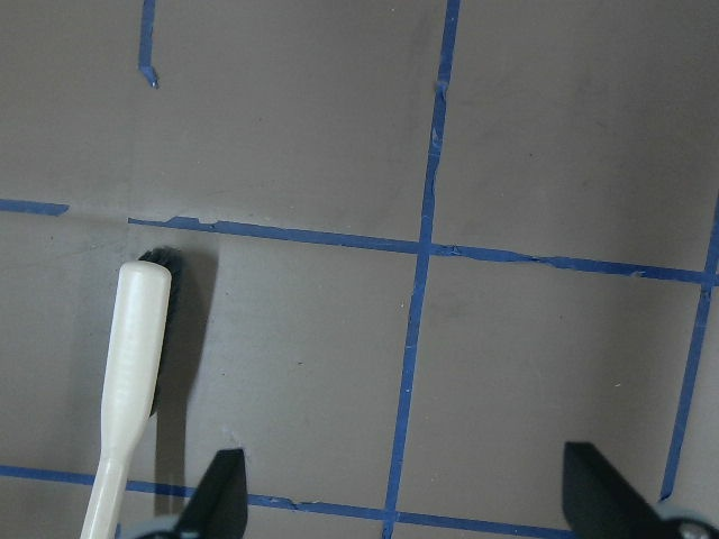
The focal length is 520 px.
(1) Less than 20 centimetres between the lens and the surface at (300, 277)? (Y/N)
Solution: N
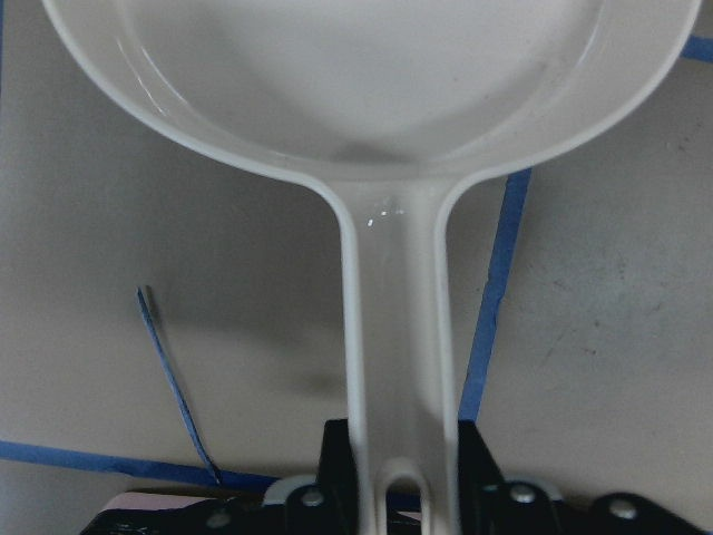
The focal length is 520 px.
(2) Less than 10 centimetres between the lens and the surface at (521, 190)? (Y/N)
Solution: N
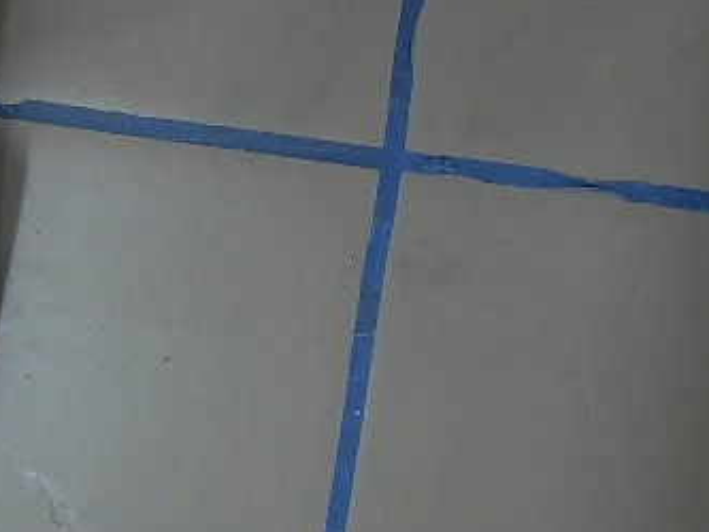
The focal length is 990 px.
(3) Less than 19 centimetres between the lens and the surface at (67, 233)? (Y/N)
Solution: N
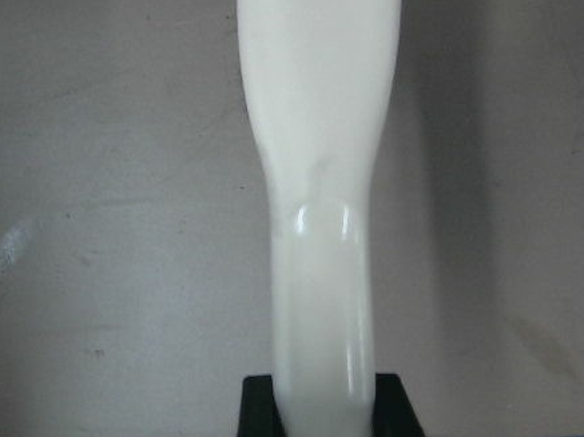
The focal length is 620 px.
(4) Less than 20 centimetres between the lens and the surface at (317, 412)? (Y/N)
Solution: Y
